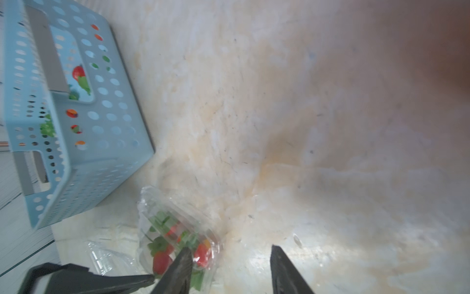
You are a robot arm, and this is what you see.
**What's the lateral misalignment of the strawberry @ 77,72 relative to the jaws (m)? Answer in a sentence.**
I need to move sideways to line up with the strawberry @ 77,72, and the move is 0.232 metres left.

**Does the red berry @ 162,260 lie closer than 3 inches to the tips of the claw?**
No.

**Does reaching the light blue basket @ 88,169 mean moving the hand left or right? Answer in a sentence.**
The side of the gripper that the light blue basket @ 88,169 is on is the left.

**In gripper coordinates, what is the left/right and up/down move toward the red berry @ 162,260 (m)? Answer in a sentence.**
It's 0.073 metres left and 0.081 metres down in the gripper's frame.

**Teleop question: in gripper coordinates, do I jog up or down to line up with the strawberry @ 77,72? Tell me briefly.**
The gripper should go up.

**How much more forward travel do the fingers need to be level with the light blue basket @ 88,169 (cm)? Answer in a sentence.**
Only counting the approach direction, the light blue basket @ 88,169 is forward of the fingertip plane by 6.6 centimetres.

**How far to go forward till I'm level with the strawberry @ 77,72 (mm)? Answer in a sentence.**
Along where the gripper points, the separation between its tips and the strawberry @ 77,72 is 203 millimetres.

